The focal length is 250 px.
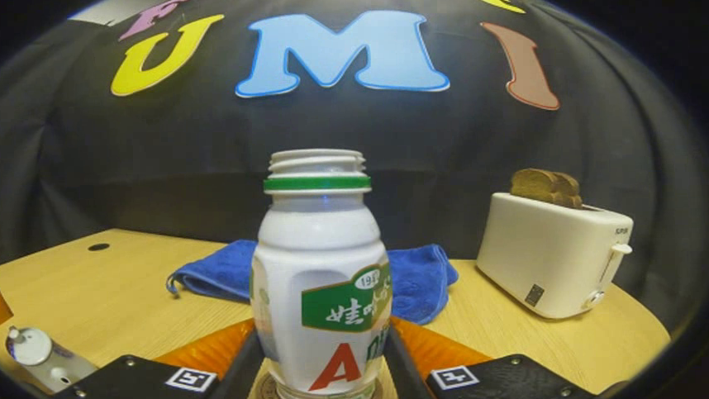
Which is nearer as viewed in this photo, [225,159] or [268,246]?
[268,246]

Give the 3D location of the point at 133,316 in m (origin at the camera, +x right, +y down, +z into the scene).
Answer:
(-0.237, 0.137, 0.157)

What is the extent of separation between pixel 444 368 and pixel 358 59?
0.448m

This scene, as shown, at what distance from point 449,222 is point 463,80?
0.978 ft

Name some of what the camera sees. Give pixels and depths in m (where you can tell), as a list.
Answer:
- towel (222, 272): 0.248 m
- teapot (40, 354)
- toaster (553, 251)
- bottle (317, 292): 0.083 m

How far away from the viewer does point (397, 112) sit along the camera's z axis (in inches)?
14.89

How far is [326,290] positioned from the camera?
0.273 feet

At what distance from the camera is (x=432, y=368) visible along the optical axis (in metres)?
0.075

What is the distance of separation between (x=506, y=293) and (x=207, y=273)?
414 millimetres

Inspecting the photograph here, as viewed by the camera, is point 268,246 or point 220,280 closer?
point 268,246

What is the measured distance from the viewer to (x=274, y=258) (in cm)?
8.7

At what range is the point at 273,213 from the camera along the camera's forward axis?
0.095m

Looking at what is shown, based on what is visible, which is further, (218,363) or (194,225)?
(194,225)

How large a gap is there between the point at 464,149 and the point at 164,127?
0.591 meters

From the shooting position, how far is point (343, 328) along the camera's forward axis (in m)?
0.086

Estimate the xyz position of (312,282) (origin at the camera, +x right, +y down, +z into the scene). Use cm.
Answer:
(-1.4, 3.3, 8.3)

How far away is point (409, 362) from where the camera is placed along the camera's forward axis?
0.270ft

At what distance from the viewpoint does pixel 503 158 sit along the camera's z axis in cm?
37.5
